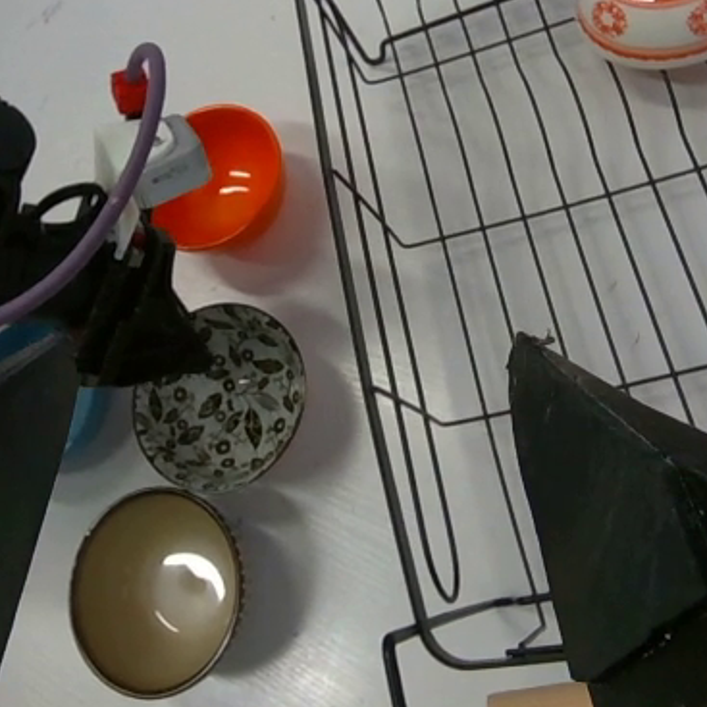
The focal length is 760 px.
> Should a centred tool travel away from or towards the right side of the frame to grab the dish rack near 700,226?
towards
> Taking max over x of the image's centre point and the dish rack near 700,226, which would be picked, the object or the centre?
the object
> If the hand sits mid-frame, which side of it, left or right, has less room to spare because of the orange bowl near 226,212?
left
